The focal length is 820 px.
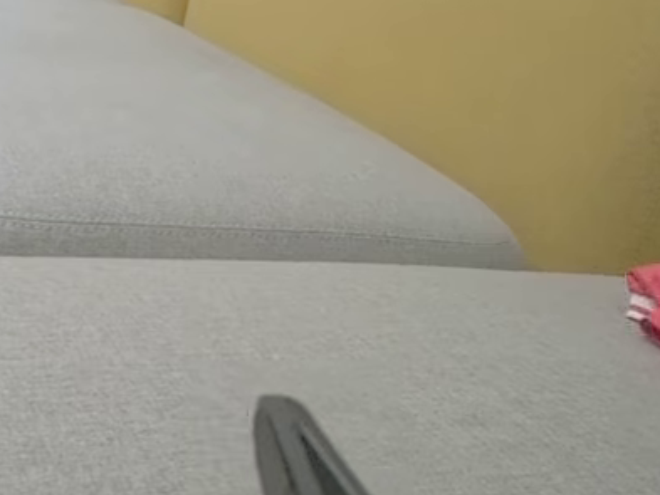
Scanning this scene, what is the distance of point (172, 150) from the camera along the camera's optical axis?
2.196 feet

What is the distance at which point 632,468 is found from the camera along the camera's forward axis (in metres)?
0.331

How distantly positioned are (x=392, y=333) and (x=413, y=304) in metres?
0.048

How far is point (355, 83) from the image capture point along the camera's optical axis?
1119 millimetres

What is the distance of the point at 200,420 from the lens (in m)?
0.274

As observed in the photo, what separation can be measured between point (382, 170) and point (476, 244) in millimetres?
110

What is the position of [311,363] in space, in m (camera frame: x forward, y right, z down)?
(0.336, -0.007, 0.046)

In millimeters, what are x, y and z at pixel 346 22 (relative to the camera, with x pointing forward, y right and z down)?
(1152, 14, -287)

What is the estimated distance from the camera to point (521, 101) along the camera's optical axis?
2.893 feet

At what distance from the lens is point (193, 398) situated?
285mm

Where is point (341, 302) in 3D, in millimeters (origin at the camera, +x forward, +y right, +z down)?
(416, 5, 27)

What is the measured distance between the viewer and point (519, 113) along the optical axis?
883 mm

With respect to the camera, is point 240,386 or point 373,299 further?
point 373,299

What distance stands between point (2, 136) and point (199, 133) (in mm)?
175

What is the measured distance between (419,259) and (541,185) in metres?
0.192

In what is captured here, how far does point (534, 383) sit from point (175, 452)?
0.178m

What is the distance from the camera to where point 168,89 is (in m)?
0.844

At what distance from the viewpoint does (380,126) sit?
105.8 centimetres

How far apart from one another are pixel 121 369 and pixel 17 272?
0.326 ft
